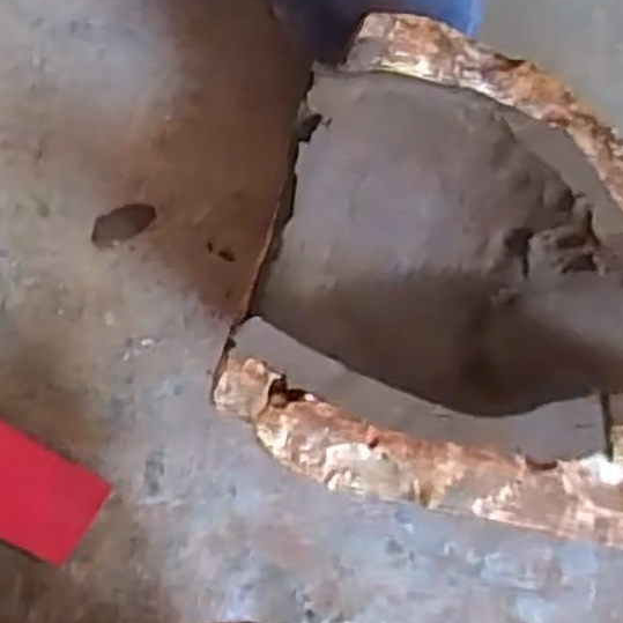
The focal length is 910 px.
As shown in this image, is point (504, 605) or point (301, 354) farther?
point (504, 605)

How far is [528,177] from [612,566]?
0.17 m

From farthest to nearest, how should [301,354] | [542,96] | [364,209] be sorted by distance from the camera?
[364,209]
[542,96]
[301,354]

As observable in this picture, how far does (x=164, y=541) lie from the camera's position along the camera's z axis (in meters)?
0.41

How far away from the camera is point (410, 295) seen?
418mm

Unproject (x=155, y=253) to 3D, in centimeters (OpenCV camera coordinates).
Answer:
(-7.9, -2.9, 45.4)

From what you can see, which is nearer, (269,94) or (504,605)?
(504,605)

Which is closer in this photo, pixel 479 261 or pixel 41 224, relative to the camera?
pixel 479 261

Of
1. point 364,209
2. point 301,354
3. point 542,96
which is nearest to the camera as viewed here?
point 301,354

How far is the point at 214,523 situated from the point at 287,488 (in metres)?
0.04

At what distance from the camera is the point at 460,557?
409 mm

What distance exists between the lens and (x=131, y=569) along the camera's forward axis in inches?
15.95

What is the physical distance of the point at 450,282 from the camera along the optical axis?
0.42 meters

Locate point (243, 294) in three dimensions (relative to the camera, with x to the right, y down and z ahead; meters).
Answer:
(-0.034, -0.009, 0.446)

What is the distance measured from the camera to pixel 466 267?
41.9 centimetres

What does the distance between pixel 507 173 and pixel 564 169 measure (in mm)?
24

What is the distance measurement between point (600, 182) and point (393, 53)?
100mm

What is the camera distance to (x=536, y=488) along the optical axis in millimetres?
351

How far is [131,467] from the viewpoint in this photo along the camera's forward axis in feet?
1.38

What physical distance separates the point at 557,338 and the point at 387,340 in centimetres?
7.3

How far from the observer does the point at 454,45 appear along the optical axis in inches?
14.96

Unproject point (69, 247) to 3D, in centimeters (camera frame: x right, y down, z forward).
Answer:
(-12.3, -3.3, 45.5)

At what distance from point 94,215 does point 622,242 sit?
0.836 feet
